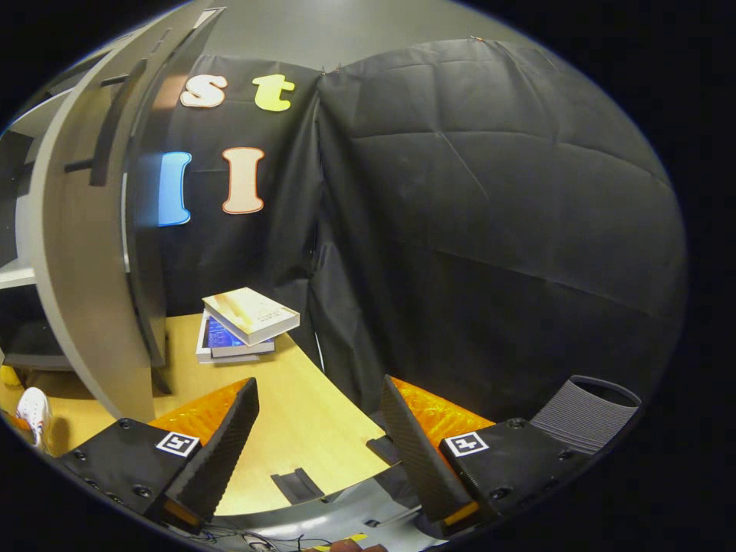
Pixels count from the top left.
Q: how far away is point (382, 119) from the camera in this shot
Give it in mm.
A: 637 mm
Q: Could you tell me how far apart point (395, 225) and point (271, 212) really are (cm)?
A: 52.3 cm
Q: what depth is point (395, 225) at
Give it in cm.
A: 71.3 cm
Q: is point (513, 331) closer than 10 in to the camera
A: no
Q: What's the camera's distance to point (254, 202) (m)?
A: 0.825 m
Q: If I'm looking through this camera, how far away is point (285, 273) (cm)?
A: 99.3 cm
